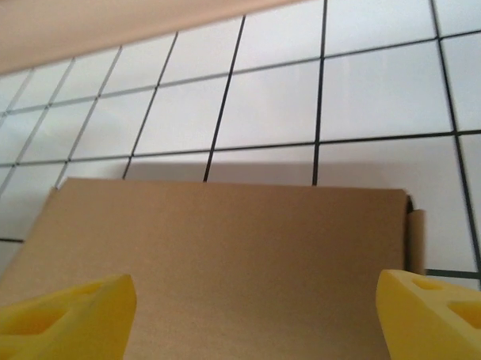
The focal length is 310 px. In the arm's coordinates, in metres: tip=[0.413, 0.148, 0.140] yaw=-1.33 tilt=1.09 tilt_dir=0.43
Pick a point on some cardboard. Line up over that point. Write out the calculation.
Cardboard: at (246, 272)
Going straight down, the gripper lands at: (309, 324)
Gap right in the image: about -0.033 m
Gap up in the image: about 0.029 m
Image right, in the arm's axes = (cos(yaw), sin(yaw)) = (cos(-1.33), sin(-1.33)) = (0.238, -0.971)
Image up, in the arm's axes = (-sin(yaw), cos(yaw)) = (0.971, 0.238)
Move = gap right * image right + gap up * image up = -0.033 * (0.238, -0.971) + 0.029 * (0.971, 0.238) = (0.020, 0.039) m
New position = tip + move = (0.413, 0.148) + (0.020, 0.039) = (0.433, 0.187) m
Length of the move = sqrt(0.020^2 + 0.039^2) = 0.044 m
Lined up already (within 0.02 m)? 0.044 >= 0.02, so no
